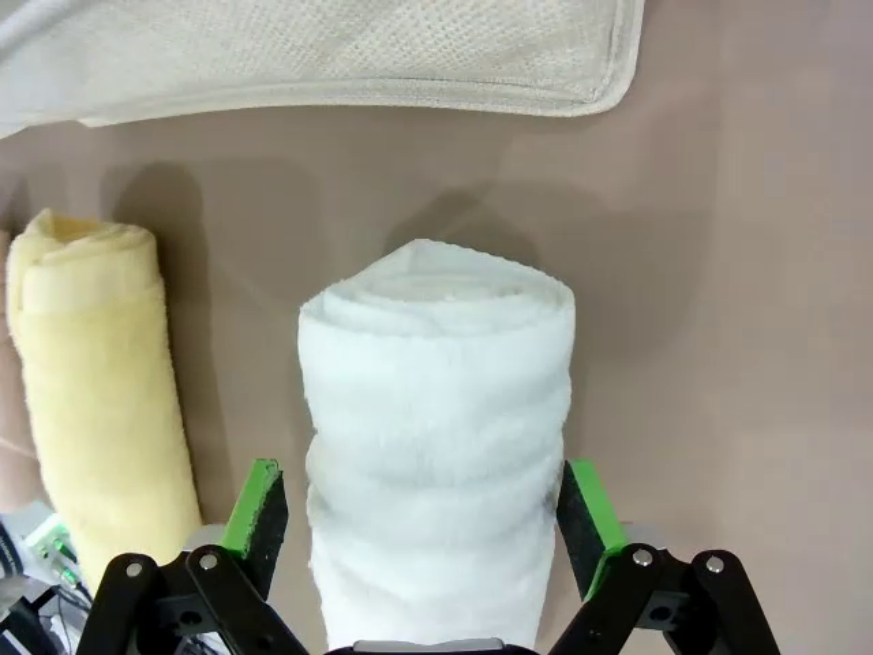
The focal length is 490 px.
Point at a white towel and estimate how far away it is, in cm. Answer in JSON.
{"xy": [437, 425], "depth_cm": 11.8}
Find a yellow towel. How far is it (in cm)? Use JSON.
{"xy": [101, 382], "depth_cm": 17.2}
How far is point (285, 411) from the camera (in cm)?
21.8
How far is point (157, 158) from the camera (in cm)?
19.9
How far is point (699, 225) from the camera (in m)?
0.149
